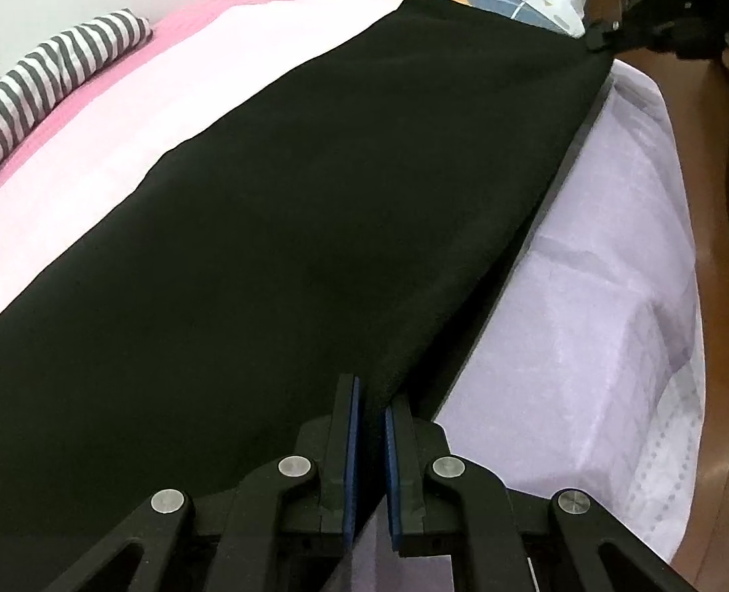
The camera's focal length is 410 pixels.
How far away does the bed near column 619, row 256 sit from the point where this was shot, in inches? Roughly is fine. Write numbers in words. six inches
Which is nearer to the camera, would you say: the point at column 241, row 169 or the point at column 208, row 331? the point at column 208, row 331
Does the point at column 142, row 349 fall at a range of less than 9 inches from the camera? yes
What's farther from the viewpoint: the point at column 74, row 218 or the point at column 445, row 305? the point at column 74, row 218
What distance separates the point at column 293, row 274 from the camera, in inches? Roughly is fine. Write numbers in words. six inches
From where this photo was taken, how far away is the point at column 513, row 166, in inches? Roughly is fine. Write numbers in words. seven inches
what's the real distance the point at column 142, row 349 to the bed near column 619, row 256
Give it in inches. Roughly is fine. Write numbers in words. eight inches
